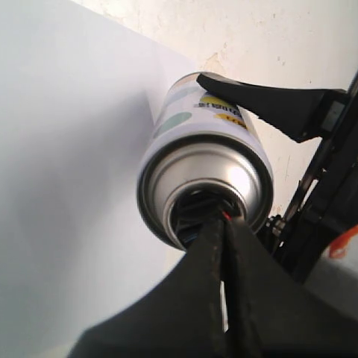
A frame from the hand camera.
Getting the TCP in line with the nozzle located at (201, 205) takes 0.9 centimetres to the left and 0.9 centimetres up.
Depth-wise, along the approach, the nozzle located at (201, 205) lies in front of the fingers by 2.1 centimetres.
